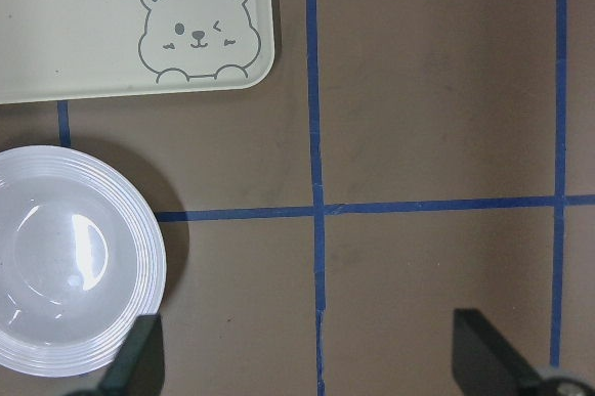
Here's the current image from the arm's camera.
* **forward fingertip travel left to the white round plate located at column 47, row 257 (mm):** 306
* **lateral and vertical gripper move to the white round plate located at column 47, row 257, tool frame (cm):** 23.4 to the left, 8.3 down
